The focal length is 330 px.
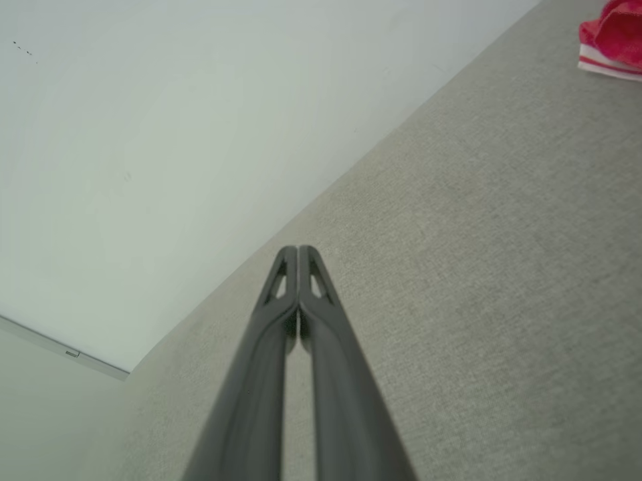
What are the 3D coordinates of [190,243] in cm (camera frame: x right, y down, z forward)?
(-29.9, 0.6, 72.8)

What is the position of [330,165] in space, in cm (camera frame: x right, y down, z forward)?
(1.7, -14.6, 63.5)

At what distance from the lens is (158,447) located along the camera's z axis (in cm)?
37.2

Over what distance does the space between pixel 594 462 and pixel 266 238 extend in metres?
0.64

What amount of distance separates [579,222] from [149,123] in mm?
632

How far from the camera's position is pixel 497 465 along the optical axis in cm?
15.0

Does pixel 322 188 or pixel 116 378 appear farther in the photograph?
pixel 116 378

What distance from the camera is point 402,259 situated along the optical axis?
258 millimetres

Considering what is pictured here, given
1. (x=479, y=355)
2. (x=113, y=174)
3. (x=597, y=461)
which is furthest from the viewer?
(x=113, y=174)

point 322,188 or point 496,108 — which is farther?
point 322,188

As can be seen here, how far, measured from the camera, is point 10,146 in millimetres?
580

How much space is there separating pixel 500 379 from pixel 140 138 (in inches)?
25.80

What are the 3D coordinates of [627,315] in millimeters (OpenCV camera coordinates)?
(133, 33, 148)

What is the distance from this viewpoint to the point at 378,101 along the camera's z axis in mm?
573

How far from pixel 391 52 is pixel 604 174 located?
1.432 feet

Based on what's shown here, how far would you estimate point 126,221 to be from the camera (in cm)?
68.9

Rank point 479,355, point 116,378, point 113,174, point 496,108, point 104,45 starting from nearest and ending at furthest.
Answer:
point 479,355, point 496,108, point 104,45, point 113,174, point 116,378

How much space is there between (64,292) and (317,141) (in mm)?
769

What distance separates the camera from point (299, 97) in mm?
564

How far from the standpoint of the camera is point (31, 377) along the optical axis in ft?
2.76

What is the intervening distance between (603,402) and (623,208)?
0.10m

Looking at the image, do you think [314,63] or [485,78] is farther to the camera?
[314,63]

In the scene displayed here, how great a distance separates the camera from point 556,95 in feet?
0.82
